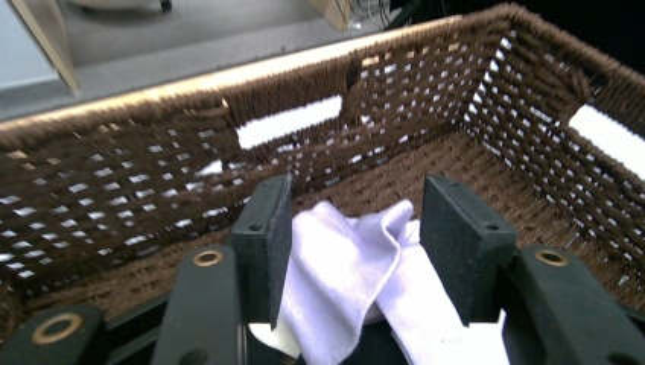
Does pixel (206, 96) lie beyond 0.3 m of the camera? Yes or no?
No
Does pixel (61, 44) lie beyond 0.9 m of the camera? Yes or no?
Yes
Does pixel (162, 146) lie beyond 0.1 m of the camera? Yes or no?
Yes
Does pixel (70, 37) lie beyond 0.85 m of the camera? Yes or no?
Yes
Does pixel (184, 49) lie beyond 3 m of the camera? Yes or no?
No
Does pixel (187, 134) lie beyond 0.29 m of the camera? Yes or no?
No
